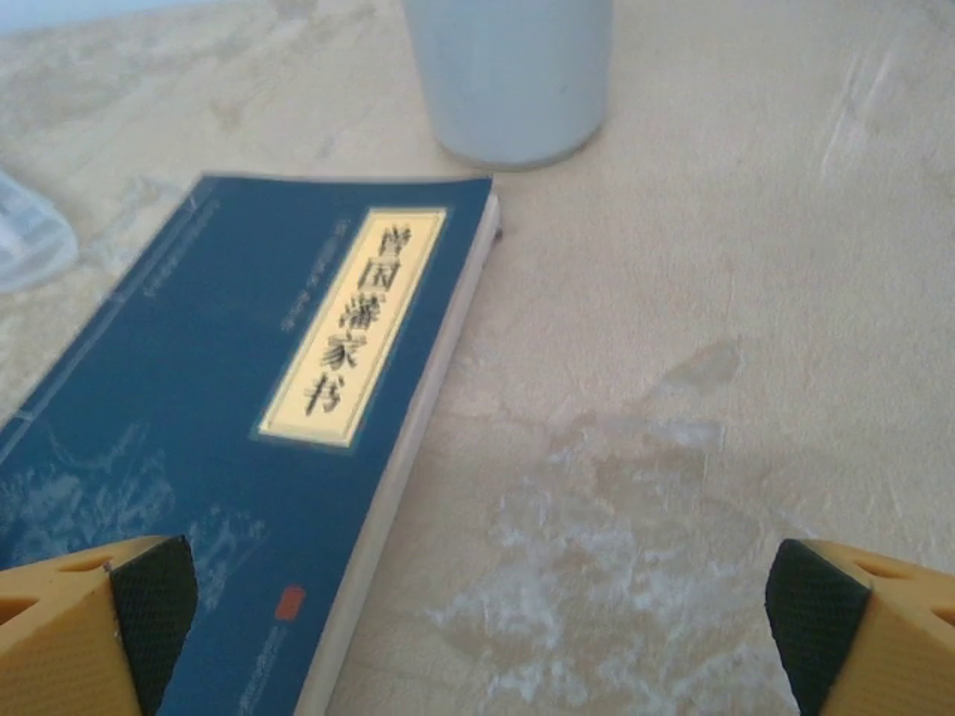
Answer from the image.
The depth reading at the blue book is 166 mm.
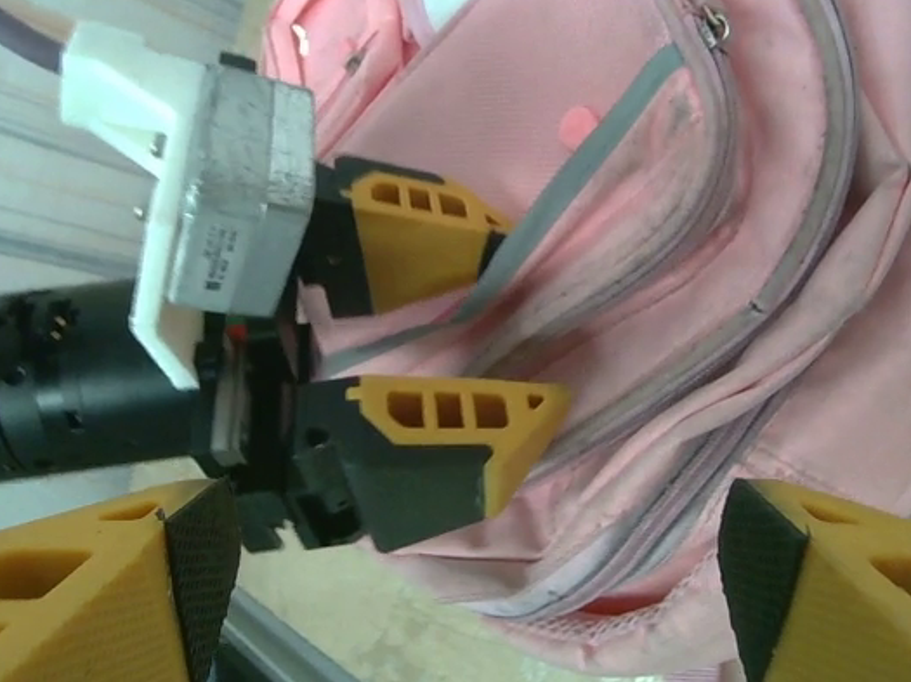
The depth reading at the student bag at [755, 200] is 187 mm.
